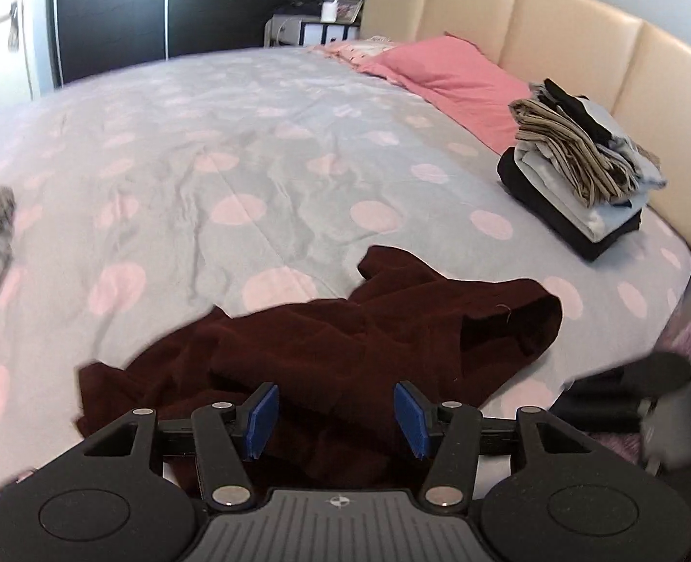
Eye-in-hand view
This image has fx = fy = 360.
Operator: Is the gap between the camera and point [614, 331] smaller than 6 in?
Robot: nope
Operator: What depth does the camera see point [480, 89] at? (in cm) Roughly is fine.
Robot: 85 cm
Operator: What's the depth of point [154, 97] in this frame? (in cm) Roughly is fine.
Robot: 77 cm
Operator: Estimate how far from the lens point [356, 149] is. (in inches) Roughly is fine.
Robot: 24 in
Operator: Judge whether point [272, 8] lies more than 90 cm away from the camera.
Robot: yep
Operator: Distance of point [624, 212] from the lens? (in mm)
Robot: 432 mm
